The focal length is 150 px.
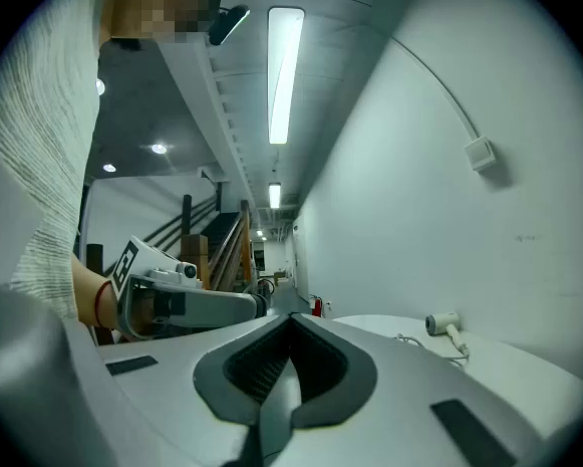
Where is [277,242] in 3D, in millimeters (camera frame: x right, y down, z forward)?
(-444, 287, 4734)

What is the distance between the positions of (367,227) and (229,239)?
1.61 m

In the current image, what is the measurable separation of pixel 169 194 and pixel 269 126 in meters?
2.40

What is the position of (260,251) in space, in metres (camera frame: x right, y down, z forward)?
(-0.975, 0.566, 4.643)

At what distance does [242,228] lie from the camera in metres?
2.72

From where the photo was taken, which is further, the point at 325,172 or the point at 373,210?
the point at 325,172

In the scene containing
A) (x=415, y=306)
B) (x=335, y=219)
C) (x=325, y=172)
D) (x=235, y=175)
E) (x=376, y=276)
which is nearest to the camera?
(x=415, y=306)

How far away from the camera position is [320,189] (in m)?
1.98

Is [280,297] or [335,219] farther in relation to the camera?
[280,297]

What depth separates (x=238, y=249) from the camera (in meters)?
2.35

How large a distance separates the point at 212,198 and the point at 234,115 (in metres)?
2.97

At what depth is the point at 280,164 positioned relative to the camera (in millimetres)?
2363

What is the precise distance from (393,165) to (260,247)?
4337 mm

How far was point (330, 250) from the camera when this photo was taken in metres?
1.73

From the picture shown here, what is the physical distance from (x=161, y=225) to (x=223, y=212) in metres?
2.12

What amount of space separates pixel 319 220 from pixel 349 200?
0.86 metres

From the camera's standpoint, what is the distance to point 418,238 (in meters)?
0.56

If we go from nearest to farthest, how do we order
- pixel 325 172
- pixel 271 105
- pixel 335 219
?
pixel 271 105 → pixel 335 219 → pixel 325 172

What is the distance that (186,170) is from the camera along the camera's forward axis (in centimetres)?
261.1

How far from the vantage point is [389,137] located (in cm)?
66.6

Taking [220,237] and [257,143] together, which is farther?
[220,237]

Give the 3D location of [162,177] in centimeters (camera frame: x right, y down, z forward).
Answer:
(-230.9, -101.2, 213.3)

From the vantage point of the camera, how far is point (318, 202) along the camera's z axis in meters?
2.12
